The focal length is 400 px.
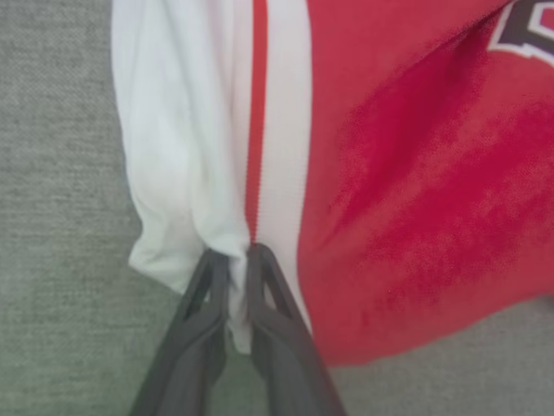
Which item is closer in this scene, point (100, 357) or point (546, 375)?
point (100, 357)

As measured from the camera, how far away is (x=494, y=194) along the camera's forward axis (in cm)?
11.1

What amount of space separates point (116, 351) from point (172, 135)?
0.184 feet

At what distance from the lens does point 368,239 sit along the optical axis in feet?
0.35

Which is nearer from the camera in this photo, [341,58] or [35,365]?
[35,365]

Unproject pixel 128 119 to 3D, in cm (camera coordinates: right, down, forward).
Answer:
(-3.8, -2.3, 10.2)

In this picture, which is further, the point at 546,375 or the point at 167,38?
the point at 546,375

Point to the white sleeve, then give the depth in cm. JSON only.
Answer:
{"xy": [178, 134], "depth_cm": 10.1}

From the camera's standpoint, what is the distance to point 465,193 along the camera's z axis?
0.362ft

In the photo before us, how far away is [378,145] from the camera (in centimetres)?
11.3

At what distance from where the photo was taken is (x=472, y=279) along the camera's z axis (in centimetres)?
10.8

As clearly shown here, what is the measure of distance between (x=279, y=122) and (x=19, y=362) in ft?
0.29

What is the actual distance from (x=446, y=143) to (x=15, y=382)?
12.6 cm

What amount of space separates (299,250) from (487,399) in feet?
0.24

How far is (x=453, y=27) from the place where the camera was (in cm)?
11.6

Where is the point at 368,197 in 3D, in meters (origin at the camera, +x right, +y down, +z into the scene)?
(0.024, -0.003, 0.110)

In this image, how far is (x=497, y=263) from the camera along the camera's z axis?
10.8 centimetres

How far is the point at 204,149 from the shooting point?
0.10m
